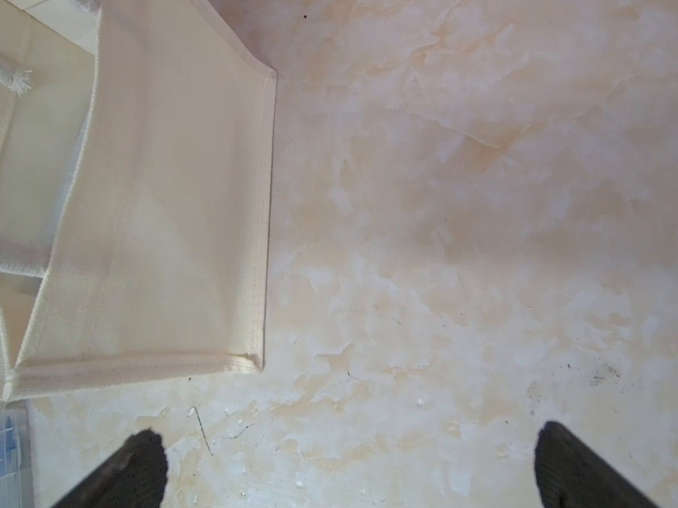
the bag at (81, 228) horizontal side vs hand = left
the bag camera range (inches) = 6.8
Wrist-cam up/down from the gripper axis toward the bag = up
